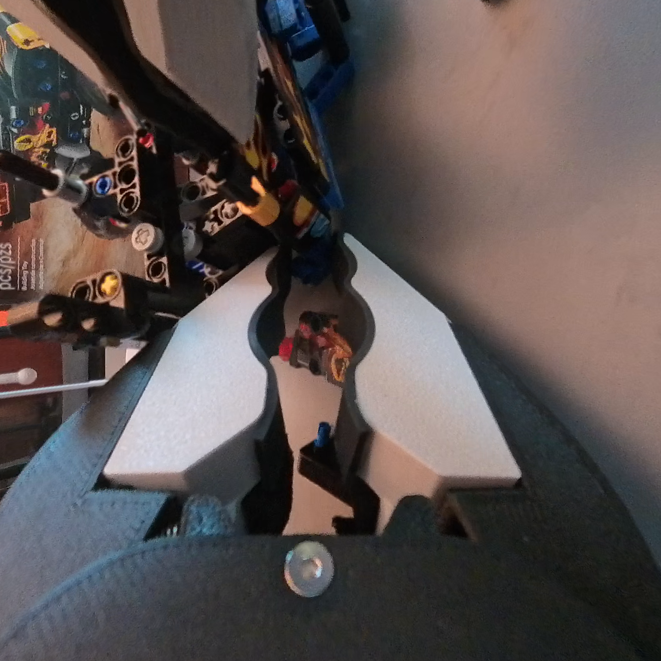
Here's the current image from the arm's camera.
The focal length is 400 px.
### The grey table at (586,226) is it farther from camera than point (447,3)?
nope

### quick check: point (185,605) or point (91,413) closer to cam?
point (185,605)

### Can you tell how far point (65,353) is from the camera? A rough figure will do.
approx. 1.28 meters

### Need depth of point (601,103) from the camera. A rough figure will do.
approx. 0.08 meters

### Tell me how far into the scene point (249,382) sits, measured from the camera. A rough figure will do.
approx. 0.08 meters

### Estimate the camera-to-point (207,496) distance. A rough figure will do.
approx. 0.07 meters

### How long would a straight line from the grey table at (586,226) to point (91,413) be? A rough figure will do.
approx. 0.11 meters

